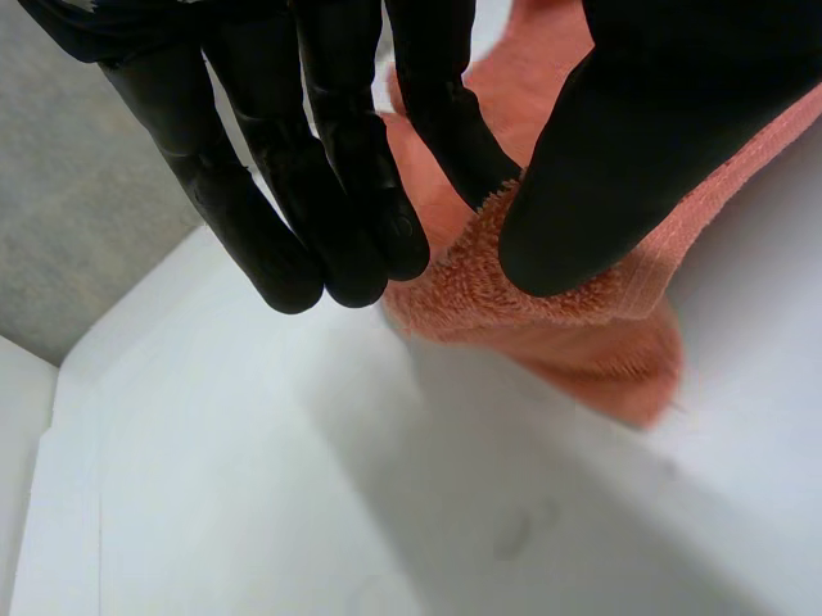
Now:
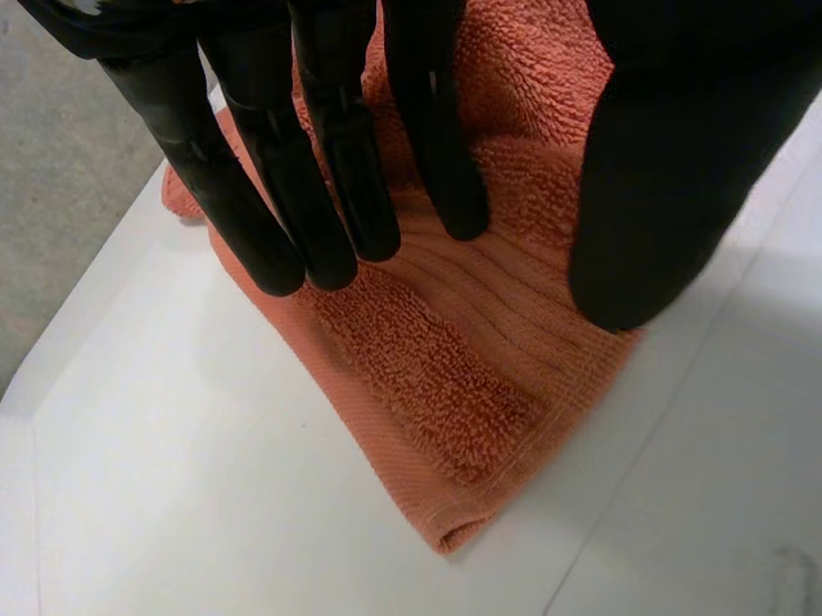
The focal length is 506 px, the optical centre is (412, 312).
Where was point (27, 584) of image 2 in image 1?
[91, 496]
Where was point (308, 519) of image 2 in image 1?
[305, 475]
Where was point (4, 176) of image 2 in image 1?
[114, 186]
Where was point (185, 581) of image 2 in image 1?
[217, 504]
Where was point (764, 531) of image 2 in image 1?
[521, 504]
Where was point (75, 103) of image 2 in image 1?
hidden
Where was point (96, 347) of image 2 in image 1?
[160, 335]
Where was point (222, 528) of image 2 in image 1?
[247, 474]
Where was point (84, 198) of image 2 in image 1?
[167, 212]
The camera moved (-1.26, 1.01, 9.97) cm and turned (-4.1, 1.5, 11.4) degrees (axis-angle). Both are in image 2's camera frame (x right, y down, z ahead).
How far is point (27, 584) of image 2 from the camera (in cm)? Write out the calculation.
Match in image 1: (91, 496)
Lens distortion: small
Corrected for the turn = (91, 496) rotated by (4.1, -1.5, -11.4) degrees = (120, 519)
Disparity in x = 120 − 27 = 93 px
Pixels from centre = 120 − 412 = -292 px
Depth = (focal length × move right − pixels from centre × move ahead) / disparity = (506 × (-1.26) − (-292) × 9.97) / 93 = (-637.56 − (-2911.24)) / 93 = 2273.68 / 93 = 24.4 cm
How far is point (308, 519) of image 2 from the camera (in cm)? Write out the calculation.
Match in image 1: (305, 475)
Lens distortion: small
Corrected for the turn = (305, 475) rotated by (4.1, -1.5, -11.4) degrees = (324, 456)
Disparity in y = 456 − 519 = -63 px
Pixels from centre = 456 − 312 = 144 px
Depth = (focal length × move down − pixels from centre × move ahead) / disparity = (506 × 1.01 − 144 × 9.97) / (-63) = (511.06 − 1435.68) / (-63) = -924.62 / (-63) = 14.7 cm
